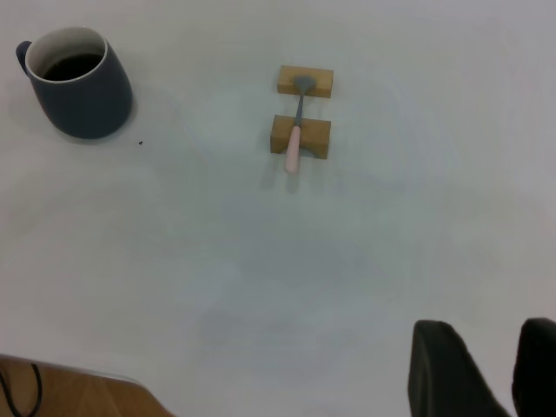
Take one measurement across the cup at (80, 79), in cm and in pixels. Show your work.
Physical span: about 9.0 cm
Opposite edges: (39, 101), (118, 61)
Apparent span = sqrt((118 - 39)^2 + (101 - 61)^2) = 89 px
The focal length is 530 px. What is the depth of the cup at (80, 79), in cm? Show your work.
Distance = focal length * physical span / apparent span = 530 * 9.0 / 89 = 53.6 cm
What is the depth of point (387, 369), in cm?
45.9
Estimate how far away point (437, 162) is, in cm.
56.6
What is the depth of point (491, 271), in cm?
50.4
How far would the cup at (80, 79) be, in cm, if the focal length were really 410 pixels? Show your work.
Distance = focal length * physical span / apparent span = 410 * 9.0 / 89 = 41.5 cm
